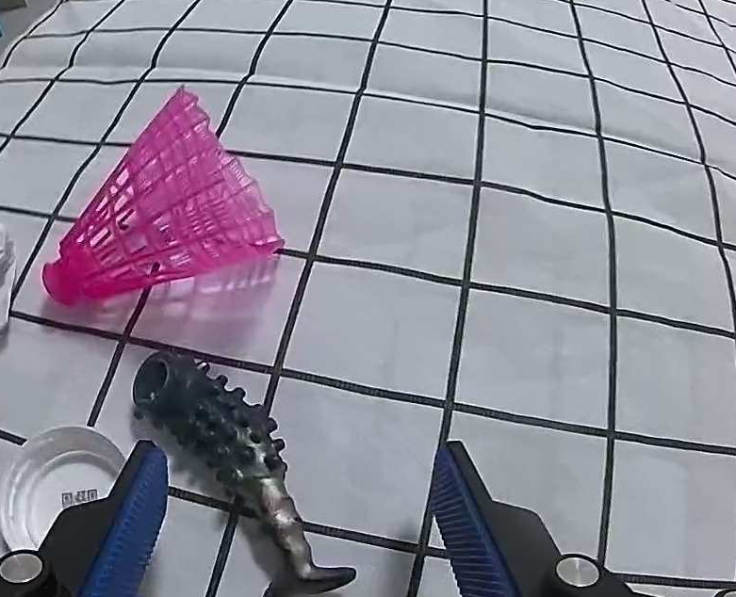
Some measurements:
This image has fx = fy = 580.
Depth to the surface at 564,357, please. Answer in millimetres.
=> around 160 millimetres
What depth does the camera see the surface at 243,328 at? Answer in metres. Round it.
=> around 0.16 metres
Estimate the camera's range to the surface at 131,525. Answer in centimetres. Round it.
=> around 9 centimetres
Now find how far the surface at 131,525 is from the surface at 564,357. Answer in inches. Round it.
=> around 5 inches
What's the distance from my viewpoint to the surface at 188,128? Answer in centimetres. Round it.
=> around 15 centimetres
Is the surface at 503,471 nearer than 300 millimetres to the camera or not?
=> yes
